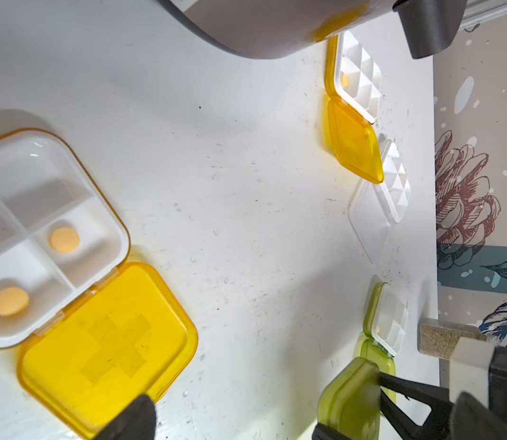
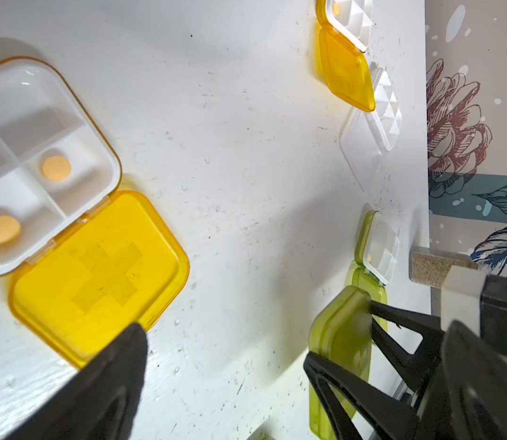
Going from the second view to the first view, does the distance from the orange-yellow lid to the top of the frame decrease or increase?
Increase
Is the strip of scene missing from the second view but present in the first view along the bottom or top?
Top
